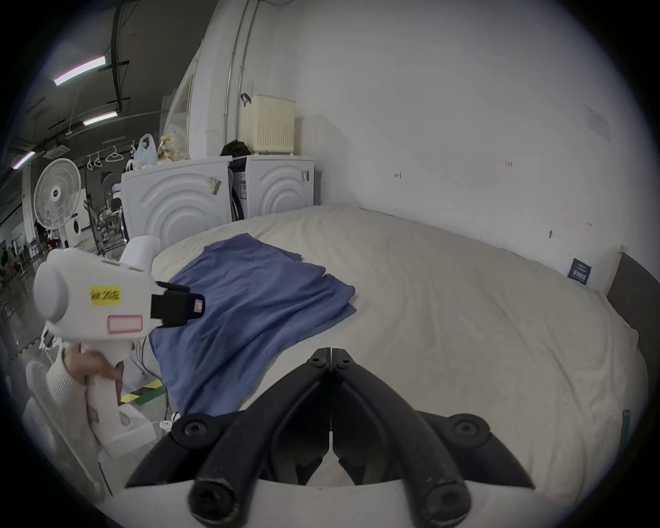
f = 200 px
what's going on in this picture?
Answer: a black gripper points at a bed with a pale cover and a blue cloth on it, while a hand holds another white gripper device on the left and white front-loading machines stand behind.
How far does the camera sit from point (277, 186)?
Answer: 112.0 cm.
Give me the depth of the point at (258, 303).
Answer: 32.8 cm.
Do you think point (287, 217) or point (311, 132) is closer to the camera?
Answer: Point (287, 217).
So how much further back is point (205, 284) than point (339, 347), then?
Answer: 12.0 cm.
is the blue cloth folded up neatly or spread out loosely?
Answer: it's spread out loosely with some wrinkles.
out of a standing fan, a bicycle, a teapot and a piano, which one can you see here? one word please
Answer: fan
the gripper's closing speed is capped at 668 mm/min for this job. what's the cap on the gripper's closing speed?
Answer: 668 mm/min
